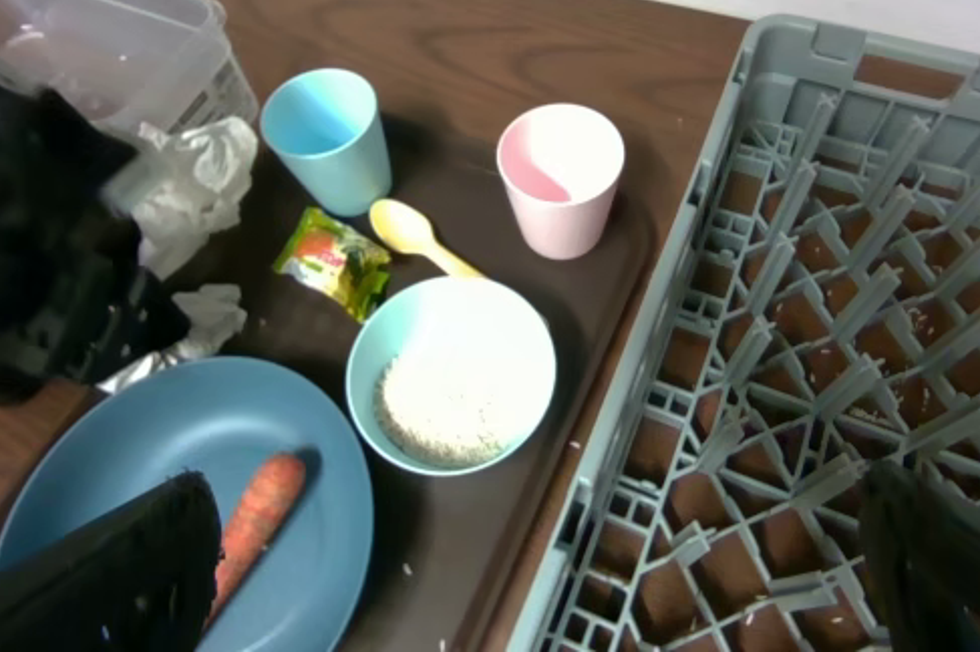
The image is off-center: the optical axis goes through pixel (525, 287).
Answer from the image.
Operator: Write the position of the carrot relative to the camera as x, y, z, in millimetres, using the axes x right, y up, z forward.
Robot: [-141, -114, 368]
